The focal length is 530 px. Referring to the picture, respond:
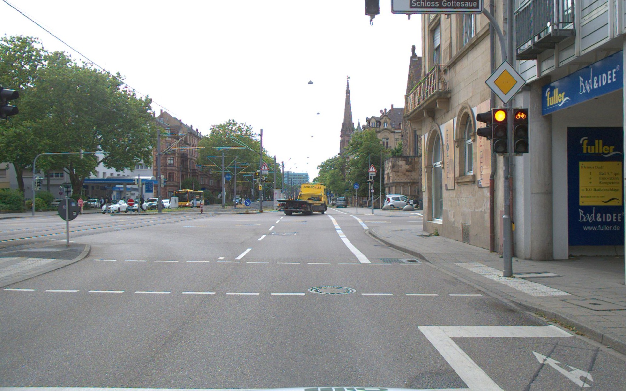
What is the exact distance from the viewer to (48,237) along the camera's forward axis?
19201mm

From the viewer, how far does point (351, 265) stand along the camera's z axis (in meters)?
11.9

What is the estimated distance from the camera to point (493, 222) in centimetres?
1356

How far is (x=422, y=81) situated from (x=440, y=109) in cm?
165

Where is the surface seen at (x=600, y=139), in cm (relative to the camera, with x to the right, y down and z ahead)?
(663, -118, 1237)

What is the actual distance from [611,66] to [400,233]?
1265 cm

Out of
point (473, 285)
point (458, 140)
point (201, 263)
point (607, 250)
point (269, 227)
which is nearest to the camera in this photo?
point (473, 285)

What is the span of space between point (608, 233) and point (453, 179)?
5.71m

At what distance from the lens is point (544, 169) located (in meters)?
12.1

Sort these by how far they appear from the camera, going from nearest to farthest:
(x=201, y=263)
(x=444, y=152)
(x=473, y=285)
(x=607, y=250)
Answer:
1. (x=473, y=285)
2. (x=201, y=263)
3. (x=607, y=250)
4. (x=444, y=152)

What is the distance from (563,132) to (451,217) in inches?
233

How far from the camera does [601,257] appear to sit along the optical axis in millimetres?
12095

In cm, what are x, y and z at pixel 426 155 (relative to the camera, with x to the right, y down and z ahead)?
(437, -142, 2121)

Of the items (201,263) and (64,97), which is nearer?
(201,263)

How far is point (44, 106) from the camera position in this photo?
2767 inches

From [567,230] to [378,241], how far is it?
8.00 meters

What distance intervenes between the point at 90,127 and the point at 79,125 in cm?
165

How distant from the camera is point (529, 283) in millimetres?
9202

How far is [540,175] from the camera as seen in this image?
12.1 meters

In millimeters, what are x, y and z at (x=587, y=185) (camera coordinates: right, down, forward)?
(6326, -147, 12363)

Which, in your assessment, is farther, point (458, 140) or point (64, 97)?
point (64, 97)

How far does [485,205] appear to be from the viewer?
1436cm
